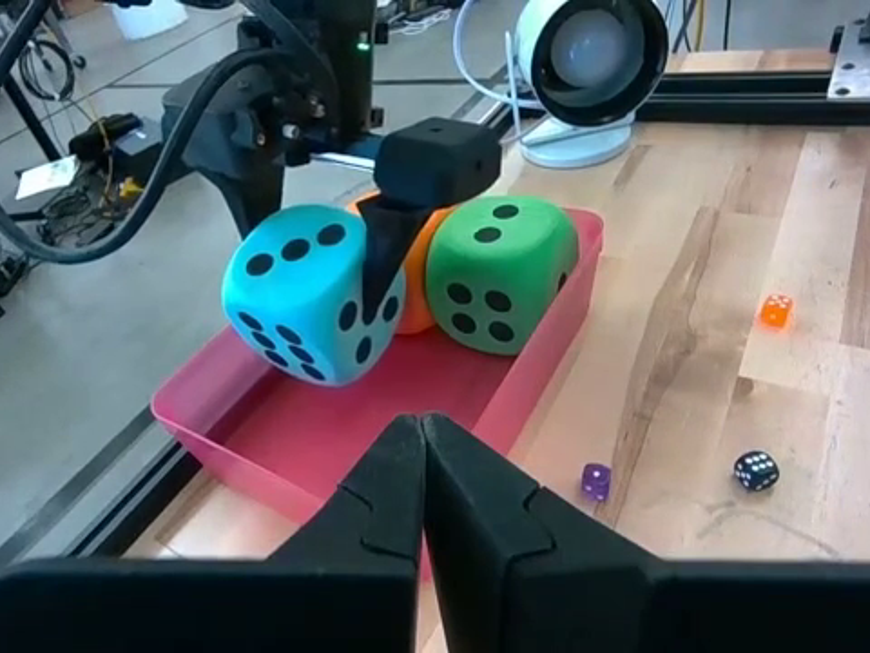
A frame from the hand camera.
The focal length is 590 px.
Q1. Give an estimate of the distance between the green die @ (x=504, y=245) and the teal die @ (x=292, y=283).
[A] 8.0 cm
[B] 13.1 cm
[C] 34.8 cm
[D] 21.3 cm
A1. B

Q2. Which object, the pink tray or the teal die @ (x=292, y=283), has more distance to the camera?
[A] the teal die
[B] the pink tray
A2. B

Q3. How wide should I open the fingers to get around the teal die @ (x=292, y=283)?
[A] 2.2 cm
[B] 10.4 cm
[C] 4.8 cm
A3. B

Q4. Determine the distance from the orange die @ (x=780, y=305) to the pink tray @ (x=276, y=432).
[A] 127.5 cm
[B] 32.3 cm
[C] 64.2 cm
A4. B

